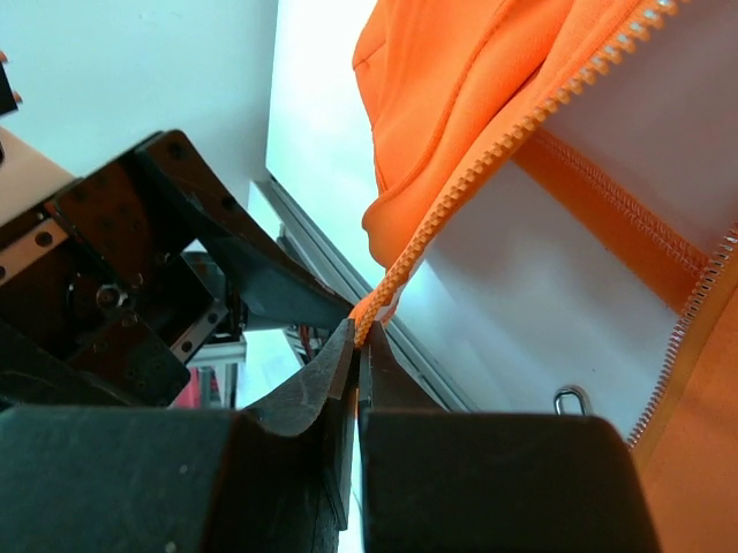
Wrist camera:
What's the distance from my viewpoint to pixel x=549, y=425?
3 cm.

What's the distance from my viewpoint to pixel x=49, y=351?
16 cm.

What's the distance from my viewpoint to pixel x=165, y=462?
3 cm.

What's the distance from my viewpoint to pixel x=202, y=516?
3 cm.

